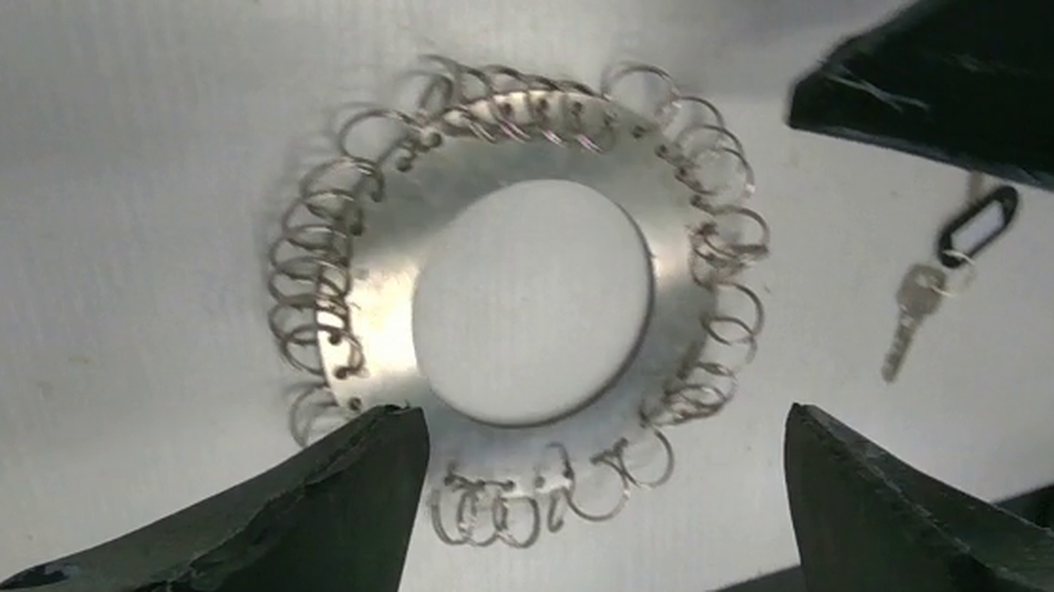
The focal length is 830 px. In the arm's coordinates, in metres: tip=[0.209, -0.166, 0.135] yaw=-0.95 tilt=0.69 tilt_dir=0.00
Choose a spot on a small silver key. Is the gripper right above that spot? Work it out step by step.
Small silver key: pixel (928, 278)
Spot straight below the gripper: (447, 284)
Offset right in the image ≈ 0.189 m
Offset up in the image ≈ -0.020 m
Image right, in the arm's axes = (cos(yaw), sin(yaw)) = (cos(-0.95), sin(-0.95)) = (0.582, -0.813)
Image up, in the arm's axes = (-sin(yaw), cos(yaw)) = (0.813, 0.582)
Move = offset right × image right + offset up × image up = 0.189 × (0.582, -0.813) + (-0.020) × (0.813, 0.582) = (0.094, -0.165) m
Goal = tip + move = (0.209, -0.166) + (0.094, -0.165) = (0.303, -0.331) m
Distance to move = √(0.094² + (-0.165)²) = 0.190 m
Lined up (within 0.02 m)? 0.190 ≥ 0.02, so no
